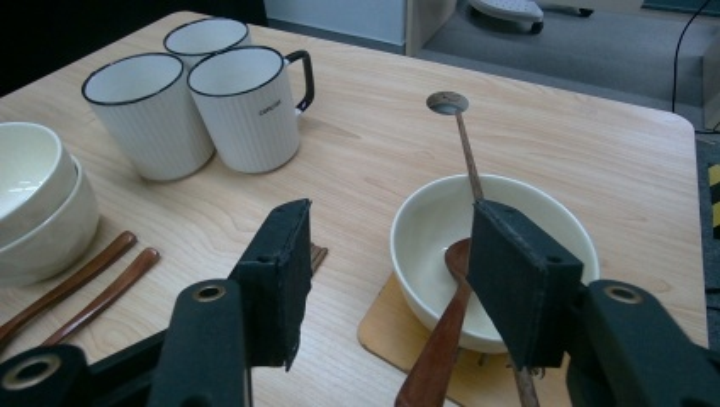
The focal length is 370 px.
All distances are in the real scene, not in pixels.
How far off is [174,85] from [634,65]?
73.49 inches

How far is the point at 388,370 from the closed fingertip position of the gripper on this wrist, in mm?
167

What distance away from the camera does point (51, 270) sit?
0.956 feet

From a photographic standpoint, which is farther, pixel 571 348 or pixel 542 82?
pixel 542 82

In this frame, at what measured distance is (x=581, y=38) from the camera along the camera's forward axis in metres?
1.719

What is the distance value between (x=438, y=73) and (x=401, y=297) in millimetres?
329

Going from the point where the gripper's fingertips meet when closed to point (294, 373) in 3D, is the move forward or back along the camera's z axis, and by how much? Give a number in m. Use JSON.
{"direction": "forward", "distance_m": 0.132}

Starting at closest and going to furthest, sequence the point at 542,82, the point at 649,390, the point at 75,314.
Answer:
the point at 649,390 → the point at 75,314 → the point at 542,82

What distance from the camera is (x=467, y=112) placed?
42.6 centimetres

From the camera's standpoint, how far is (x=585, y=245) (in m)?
0.220

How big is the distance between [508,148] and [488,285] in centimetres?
32.5

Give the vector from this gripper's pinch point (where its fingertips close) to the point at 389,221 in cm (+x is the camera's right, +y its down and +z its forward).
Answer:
(1.8, 0.9, 21.3)

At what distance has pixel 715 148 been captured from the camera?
3.916 feet

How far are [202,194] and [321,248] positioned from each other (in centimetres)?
14.2

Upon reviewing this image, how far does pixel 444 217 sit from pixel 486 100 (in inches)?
9.06

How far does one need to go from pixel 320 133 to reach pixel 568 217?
26.8 cm

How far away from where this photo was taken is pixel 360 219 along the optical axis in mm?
329

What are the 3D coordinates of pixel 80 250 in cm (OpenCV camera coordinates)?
(-23.2, 3.9, 30.5)

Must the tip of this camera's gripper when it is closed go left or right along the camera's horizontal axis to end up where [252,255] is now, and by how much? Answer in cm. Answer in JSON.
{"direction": "left", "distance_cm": 3.0}

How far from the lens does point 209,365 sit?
51mm

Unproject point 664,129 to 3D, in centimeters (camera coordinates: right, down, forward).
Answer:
(32.4, -7.8, 38.7)

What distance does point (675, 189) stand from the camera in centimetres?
33.3

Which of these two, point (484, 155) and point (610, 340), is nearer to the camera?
point (610, 340)

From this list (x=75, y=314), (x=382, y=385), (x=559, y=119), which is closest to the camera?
(x=382, y=385)

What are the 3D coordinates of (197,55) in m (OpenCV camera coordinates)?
(-0.154, -0.142, 0.350)

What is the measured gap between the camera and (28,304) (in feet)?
0.951

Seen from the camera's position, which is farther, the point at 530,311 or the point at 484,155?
the point at 484,155
